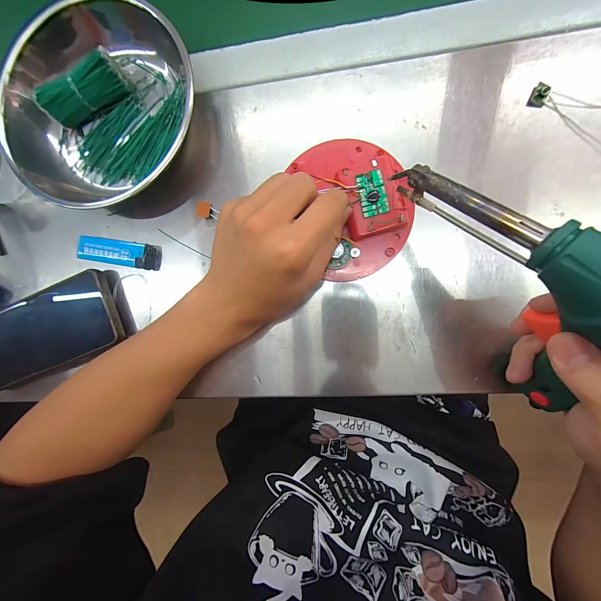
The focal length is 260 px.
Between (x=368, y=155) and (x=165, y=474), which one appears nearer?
(x=368, y=155)

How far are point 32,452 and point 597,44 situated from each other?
0.557 meters

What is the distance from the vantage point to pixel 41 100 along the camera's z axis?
0.243 meters

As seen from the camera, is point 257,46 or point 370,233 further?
point 257,46

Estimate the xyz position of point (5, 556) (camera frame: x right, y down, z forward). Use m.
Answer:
(-0.184, 0.159, 0.165)

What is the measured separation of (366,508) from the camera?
263mm

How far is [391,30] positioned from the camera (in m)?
0.237

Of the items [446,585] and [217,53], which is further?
[217,53]

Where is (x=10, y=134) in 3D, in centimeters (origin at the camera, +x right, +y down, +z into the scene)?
(-26.8, -15.4, 24.5)

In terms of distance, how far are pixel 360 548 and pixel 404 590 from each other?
0.132 feet

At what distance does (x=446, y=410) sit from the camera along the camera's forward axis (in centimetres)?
31.9

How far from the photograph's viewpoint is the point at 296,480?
23.7 cm

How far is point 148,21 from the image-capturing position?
0.729 feet

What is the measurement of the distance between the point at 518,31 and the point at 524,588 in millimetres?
508

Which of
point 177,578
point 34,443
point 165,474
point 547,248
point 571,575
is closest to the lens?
point 547,248

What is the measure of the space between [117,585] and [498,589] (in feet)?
0.997

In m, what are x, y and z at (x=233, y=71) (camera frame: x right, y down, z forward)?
(-0.064, -0.219, 0.253)

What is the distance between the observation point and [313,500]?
9.57 inches

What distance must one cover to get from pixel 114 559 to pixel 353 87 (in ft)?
1.451

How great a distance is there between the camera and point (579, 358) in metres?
0.132

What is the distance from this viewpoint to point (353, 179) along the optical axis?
21.6 cm

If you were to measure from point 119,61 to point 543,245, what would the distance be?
1.274 feet

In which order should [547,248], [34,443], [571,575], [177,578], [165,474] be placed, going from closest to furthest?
[547,248], [177,578], [34,443], [571,575], [165,474]
